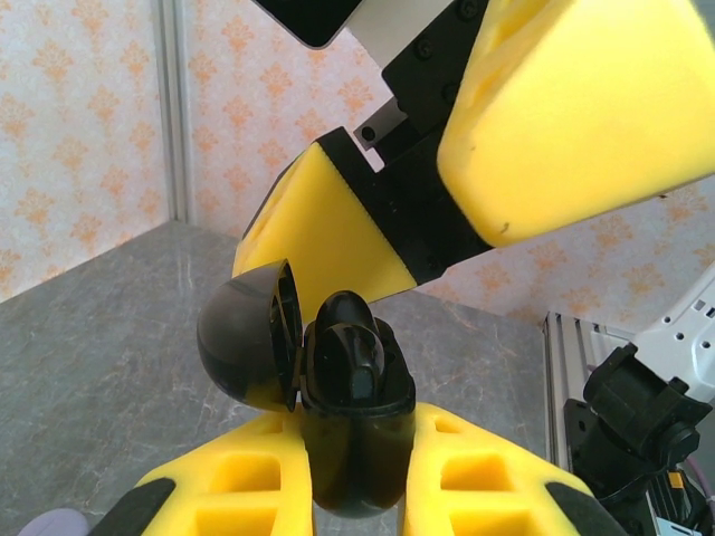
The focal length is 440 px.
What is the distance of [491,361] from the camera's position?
0.603 metres

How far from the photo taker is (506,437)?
48.9 centimetres

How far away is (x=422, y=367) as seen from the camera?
574mm

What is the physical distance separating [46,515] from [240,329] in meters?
0.394

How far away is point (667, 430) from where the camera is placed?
0.365 meters

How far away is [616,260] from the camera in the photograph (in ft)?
2.171

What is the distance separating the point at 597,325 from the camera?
0.708 m

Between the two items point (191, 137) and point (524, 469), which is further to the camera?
point (191, 137)

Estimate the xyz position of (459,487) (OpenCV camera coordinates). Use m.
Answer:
(0.017, 0.034, 0.068)

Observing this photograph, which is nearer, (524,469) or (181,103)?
(524,469)

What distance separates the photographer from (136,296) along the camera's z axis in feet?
2.062

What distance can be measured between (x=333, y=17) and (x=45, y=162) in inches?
25.59

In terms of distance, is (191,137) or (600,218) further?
(191,137)

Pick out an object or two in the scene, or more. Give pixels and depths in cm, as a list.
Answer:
- black earbud (352, 359): 7.0 cm
- open black charging case (358, 463): 6.9 cm
- lid (240, 346): 6.7 cm

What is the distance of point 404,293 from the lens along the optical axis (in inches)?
28.74

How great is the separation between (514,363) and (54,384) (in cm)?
56.3

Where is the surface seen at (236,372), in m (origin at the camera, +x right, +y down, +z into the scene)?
(-0.018, 0.016, 0.067)

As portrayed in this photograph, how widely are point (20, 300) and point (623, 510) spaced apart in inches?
29.64
